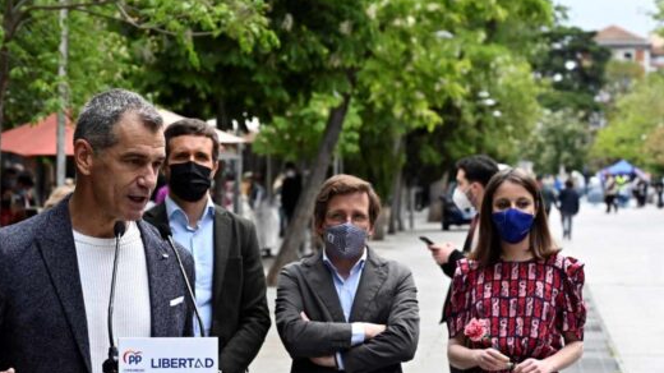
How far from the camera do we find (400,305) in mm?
5825

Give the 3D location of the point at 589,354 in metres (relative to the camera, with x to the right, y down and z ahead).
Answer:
(2.45, 1.60, 15.33)

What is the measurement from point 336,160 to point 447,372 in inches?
901

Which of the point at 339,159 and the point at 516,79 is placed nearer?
the point at 339,159

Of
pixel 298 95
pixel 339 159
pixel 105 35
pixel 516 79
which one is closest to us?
pixel 105 35

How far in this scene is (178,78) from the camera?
1833 cm

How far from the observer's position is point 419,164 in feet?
156

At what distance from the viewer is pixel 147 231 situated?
395 centimetres

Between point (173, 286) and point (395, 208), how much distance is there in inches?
1654

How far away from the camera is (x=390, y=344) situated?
18.6 ft

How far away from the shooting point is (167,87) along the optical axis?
61.4 feet

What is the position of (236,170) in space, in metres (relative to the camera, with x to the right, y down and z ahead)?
(-1.65, -0.28, 28.10)

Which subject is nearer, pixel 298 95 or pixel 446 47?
pixel 298 95

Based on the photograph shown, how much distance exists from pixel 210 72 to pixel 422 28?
17.9ft

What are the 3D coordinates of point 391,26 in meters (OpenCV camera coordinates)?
(0.81, -2.20, 22.14)

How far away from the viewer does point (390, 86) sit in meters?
24.0

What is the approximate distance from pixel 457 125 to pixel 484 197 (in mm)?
41114

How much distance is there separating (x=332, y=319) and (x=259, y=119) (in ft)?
48.0

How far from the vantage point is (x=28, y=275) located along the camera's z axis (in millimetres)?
3701

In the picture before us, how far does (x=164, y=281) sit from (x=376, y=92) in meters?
20.9

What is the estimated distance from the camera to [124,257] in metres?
3.83

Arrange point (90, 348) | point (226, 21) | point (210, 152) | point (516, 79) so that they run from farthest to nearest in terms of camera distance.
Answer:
1. point (516, 79)
2. point (226, 21)
3. point (210, 152)
4. point (90, 348)
